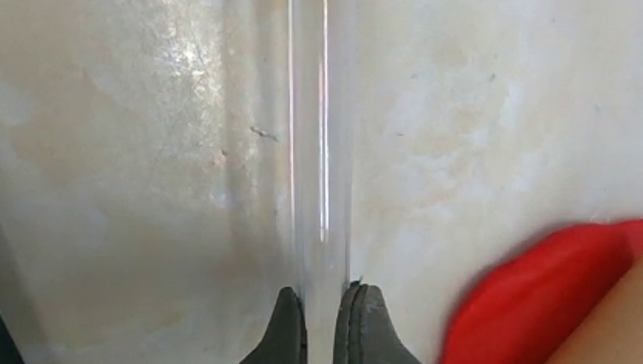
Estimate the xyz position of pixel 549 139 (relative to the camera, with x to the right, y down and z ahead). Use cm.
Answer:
(6.7, -1.2, 19.5)

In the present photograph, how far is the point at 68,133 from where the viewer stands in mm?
123

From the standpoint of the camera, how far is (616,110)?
0.209m

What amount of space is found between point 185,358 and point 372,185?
0.196ft

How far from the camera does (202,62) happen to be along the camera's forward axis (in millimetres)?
134

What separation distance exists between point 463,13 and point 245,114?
0.063 meters

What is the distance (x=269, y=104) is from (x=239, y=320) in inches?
1.94

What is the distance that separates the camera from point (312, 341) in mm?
165

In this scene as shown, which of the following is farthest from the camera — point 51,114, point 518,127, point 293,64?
point 518,127

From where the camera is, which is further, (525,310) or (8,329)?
(525,310)

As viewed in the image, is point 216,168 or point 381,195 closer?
point 216,168

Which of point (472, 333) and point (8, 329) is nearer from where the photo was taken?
point (8, 329)

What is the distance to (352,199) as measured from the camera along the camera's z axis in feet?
0.529

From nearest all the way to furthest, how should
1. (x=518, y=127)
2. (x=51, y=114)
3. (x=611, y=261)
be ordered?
(x=51, y=114) < (x=518, y=127) < (x=611, y=261)

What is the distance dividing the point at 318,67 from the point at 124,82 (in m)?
0.043

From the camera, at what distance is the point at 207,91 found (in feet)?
0.445

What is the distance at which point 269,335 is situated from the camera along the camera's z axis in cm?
11.5

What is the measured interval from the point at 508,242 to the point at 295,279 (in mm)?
72

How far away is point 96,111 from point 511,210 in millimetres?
120

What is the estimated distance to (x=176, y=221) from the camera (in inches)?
5.45

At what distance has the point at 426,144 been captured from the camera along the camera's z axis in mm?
170

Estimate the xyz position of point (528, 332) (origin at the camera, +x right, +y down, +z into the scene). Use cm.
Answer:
(6.2, 4.5, 19.8)

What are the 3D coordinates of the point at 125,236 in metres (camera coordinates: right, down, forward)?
(-0.039, 0.011, 0.133)
